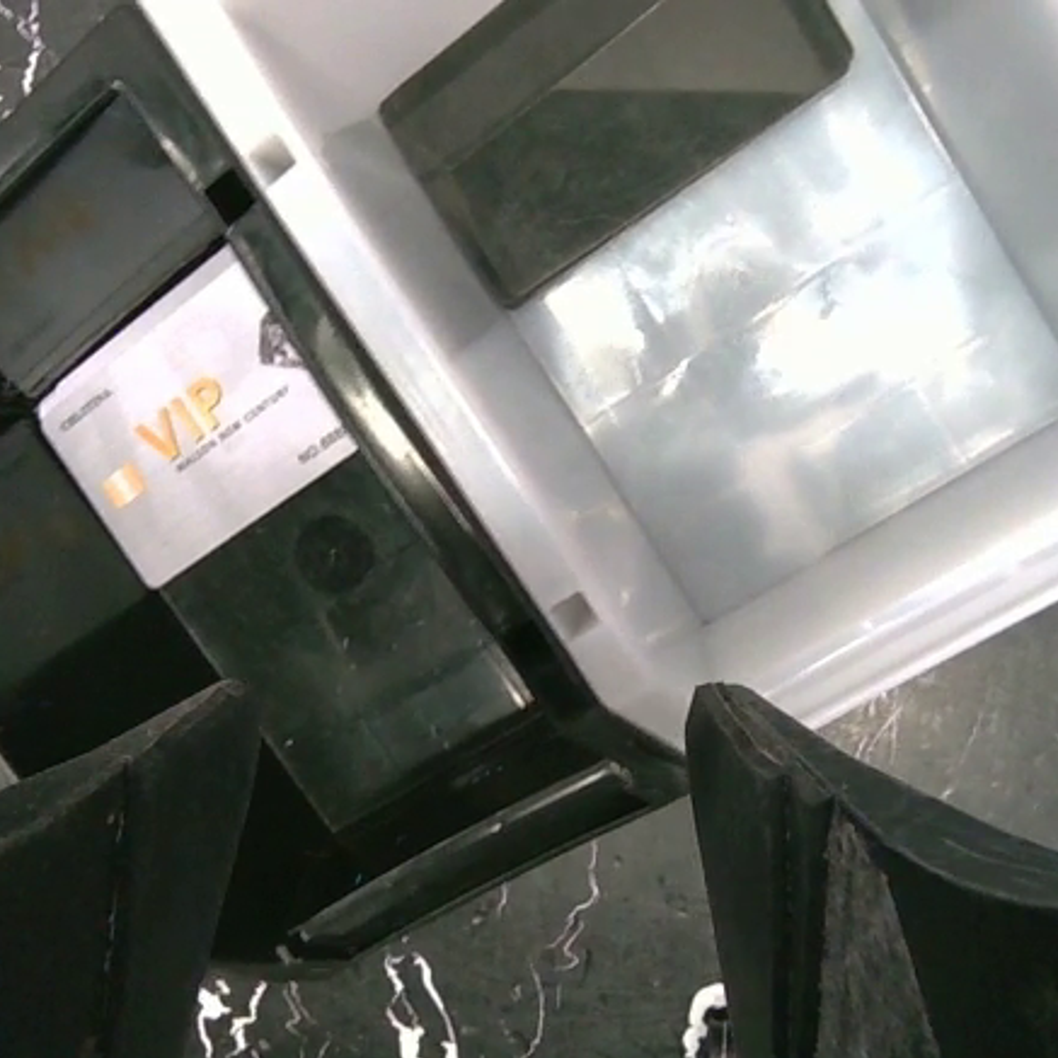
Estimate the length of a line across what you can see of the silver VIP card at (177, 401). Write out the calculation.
Actual span ~ 5.8 cm
Opposite edges: (126, 326), (256, 518)
Apparent span = sqrt((256 - 126)**2 + (518 - 326)**2) = 232 px
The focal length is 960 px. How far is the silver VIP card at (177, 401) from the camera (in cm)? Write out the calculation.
Depth = focal length * actual span / apparent span = 960 * 5.8 / 232 = 24.0 cm
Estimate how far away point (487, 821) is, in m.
0.21
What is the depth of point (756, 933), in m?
0.11
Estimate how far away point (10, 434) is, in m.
0.24
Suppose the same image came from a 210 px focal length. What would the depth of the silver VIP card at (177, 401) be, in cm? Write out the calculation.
Depth = focal length * actual span / apparent span = 210 * 5.8 / 232 = 5.2 cm
